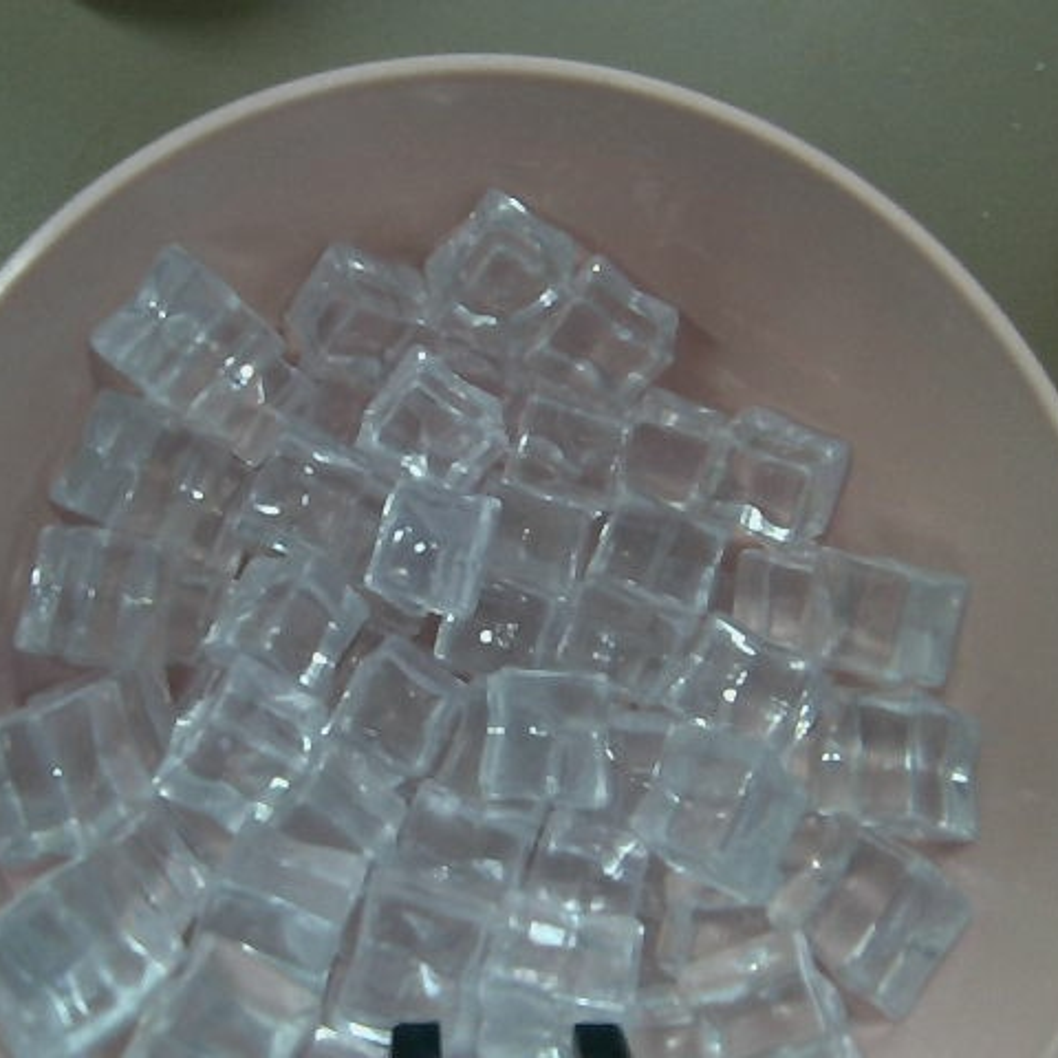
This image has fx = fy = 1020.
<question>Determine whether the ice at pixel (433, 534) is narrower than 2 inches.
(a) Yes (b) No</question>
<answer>(a) Yes</answer>
